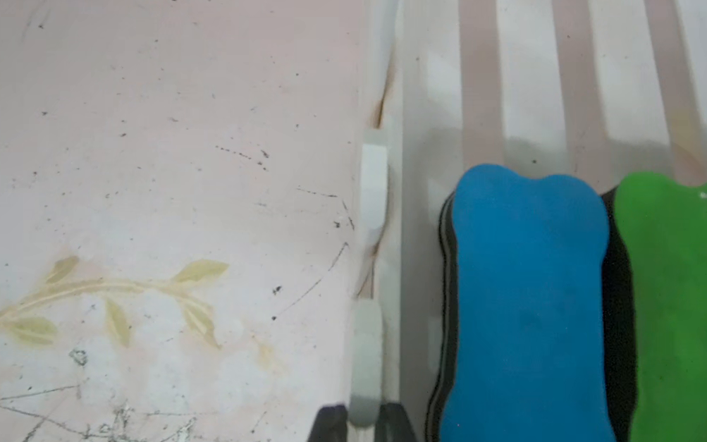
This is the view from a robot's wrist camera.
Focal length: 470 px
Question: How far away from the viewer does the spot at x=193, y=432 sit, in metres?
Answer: The camera is separated from the spot at x=193, y=432 by 0.248 metres.

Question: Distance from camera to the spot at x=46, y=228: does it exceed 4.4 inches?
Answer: yes

